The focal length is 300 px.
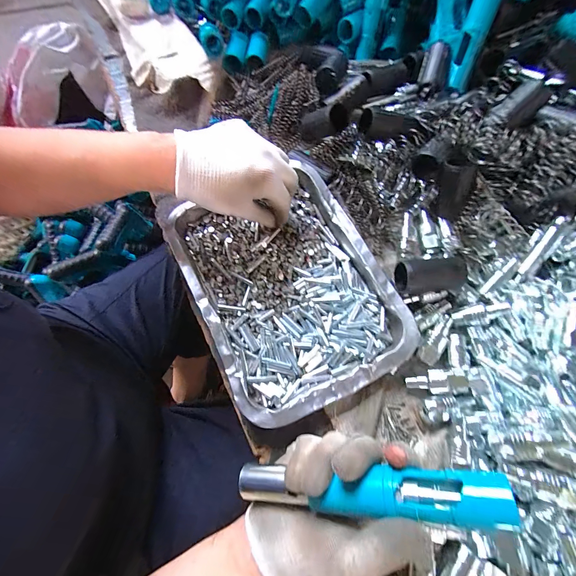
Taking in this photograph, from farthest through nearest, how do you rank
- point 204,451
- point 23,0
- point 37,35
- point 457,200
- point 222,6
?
point 23,0 > point 37,35 > point 222,6 > point 204,451 > point 457,200

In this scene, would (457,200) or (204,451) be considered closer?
(457,200)

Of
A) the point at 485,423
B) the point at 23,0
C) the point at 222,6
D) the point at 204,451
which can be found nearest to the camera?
the point at 485,423

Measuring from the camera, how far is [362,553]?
0.579 feet

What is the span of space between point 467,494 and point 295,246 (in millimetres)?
254

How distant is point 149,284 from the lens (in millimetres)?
530

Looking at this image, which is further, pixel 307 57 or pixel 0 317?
pixel 307 57

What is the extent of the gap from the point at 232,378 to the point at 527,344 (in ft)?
0.952

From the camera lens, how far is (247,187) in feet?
0.907

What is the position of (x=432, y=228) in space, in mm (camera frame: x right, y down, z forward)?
(168, -68, 347)

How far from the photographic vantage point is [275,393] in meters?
0.271

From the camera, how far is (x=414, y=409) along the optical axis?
0.945 feet

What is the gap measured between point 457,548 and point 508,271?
26.1cm

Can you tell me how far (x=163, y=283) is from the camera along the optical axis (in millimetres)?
538

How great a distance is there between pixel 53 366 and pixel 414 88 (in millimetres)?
527

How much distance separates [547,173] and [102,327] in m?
0.602

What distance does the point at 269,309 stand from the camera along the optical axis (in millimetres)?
311

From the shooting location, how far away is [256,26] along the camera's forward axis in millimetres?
462

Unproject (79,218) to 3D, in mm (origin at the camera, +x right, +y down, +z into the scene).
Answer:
(-491, -164, 702)

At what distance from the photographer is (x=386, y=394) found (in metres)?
0.289

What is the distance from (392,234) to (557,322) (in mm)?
179

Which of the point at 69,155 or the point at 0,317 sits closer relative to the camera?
the point at 0,317

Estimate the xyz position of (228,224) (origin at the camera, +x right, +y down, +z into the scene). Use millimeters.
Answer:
(-69, -74, 352)
